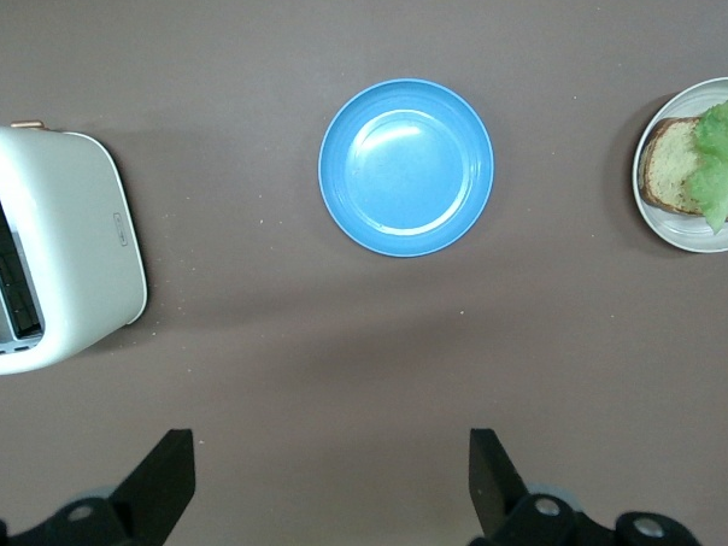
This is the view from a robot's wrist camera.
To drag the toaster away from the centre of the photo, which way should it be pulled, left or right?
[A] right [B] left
B

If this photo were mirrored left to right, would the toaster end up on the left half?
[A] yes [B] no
B

